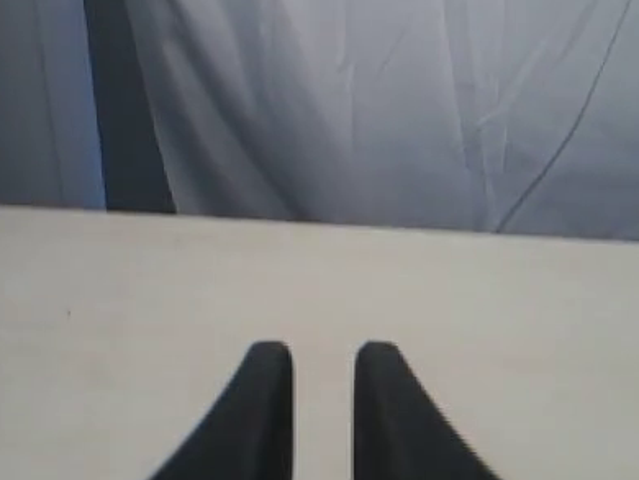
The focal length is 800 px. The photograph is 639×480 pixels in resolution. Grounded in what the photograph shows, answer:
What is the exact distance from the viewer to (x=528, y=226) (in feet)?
2.814

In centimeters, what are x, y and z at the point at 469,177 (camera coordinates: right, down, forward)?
(15.6, -6.5, 83.9)

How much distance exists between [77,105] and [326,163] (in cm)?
35.4

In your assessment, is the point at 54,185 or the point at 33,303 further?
the point at 54,185

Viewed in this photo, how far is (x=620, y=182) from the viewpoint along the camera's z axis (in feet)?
2.685

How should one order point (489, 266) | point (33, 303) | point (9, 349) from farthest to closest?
1. point (489, 266)
2. point (33, 303)
3. point (9, 349)

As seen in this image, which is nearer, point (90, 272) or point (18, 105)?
point (90, 272)

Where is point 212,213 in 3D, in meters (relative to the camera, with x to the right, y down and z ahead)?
(-0.139, -0.034, 1.041)

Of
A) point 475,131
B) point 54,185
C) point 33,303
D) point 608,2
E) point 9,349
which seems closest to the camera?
point 9,349

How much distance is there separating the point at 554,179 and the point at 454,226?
11.5 centimetres

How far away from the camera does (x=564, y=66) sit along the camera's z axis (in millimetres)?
767

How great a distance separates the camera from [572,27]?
747 millimetres

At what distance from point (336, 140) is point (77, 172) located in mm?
403

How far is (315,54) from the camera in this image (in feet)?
2.625

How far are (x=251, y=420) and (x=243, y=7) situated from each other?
0.759m

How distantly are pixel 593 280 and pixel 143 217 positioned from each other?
15.00 inches

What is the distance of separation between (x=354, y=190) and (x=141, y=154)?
31.7cm

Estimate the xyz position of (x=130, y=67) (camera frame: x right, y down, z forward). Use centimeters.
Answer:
(-22.8, -20.7, 96.1)

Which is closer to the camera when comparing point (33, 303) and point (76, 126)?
point (33, 303)

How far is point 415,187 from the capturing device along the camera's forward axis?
85.6 cm

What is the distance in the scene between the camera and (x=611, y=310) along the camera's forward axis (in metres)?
0.606

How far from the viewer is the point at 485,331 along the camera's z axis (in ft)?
1.888

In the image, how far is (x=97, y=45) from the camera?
95.7 centimetres
